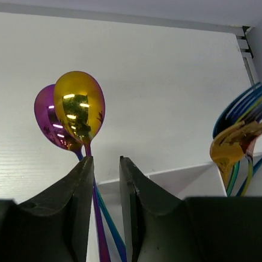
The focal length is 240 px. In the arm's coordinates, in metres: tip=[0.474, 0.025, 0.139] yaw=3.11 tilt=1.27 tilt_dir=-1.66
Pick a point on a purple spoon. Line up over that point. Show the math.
Purple spoon: pixel (48, 120)
Going straight down, the gripper lands at: (87, 193)
Gap right in the picture: about -0.040 m
Gap up in the picture: about 0.035 m
Picture right, in the arm's axes = (cos(yaw), sin(yaw)) = (cos(3.11), sin(3.11)) = (-1.000, 0.032)
Picture up, in the arm's axes = (-sin(yaw), cos(yaw)) = (-0.032, -1.000)
Move = gap right * picture right + gap up * picture up = -0.040 * (-1.000, 0.032) + 0.035 * (-0.032, -1.000) = (0.039, -0.036) m
Goal = tip + move = (0.474, 0.025) + (0.039, -0.036) = (0.513, -0.011) m
Length of the move = sqrt(0.039^2 + (-0.036)^2) = 0.053 m
Already lined up (within 0.02 m)? 0.053 >= 0.02, so no
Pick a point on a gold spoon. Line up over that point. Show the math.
Gold spoon: pixel (79, 109)
Going straight down, the gripper lands at: (87, 193)
Gap right in the picture: about -0.018 m
Gap up in the picture: about 0.038 m
Picture right, in the arm's axes = (cos(yaw), sin(yaw)) = (cos(3.11), sin(3.11)) = (-1.000, 0.032)
Picture up, in the arm's axes = (-sin(yaw), cos(yaw)) = (-0.032, -1.000)
Move = gap right * picture right + gap up * picture up = -0.018 * (-1.000, 0.032) + 0.038 * (-0.032, -1.000) = (0.017, -0.039) m
Goal = tip + move = (0.474, 0.025) + (0.017, -0.039) = (0.491, -0.014) m
Length of the move = sqrt(0.017^2 + (-0.039)^2) = 0.043 m
Already lined up (within 0.02 m)? 0.043 >= 0.02, so no
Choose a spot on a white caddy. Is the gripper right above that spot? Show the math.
White caddy: pixel (179, 175)
Going straight down, the gripper lands at: (87, 193)
Gap right in the picture: about 0.072 m
Gap up in the picture: about 0.004 m
Picture right, in the arm's axes = (cos(yaw), sin(yaw)) = (cos(3.11), sin(3.11)) = (-1.000, 0.032)
Picture up, in the arm's axes = (-sin(yaw), cos(yaw)) = (-0.032, -1.000)
Move = gap right * picture right + gap up * picture up = 0.072 * (-1.000, 0.032) + 0.004 * (-0.032, -1.000) = (-0.072, -0.002) m
Goal = tip + move = (0.474, 0.025) + (-0.072, -0.002) = (0.402, 0.023) m
Length of the move = sqrt((-0.072)^2 + (-0.002)^2) = 0.072 m
Lined up (within 0.02 m)? 0.072 >= 0.02, so no
